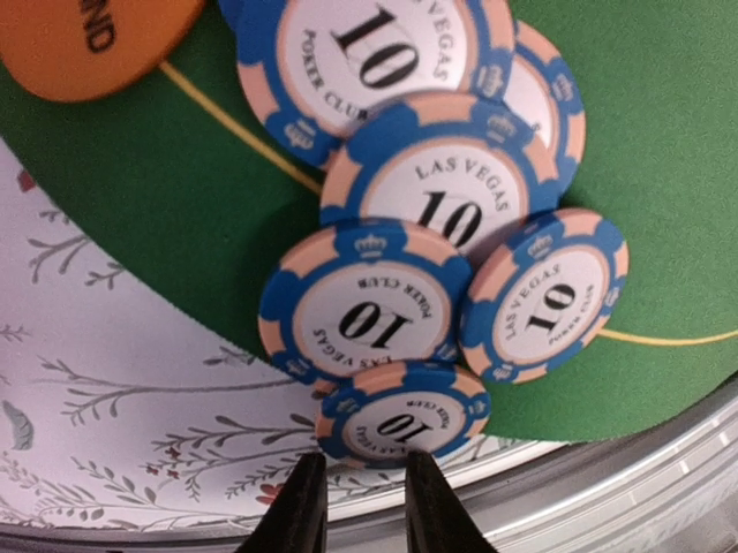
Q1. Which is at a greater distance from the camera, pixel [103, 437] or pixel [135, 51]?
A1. Pixel [103, 437]

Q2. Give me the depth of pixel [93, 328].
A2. 2.9 inches

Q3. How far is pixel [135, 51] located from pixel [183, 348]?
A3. 2.4 inches

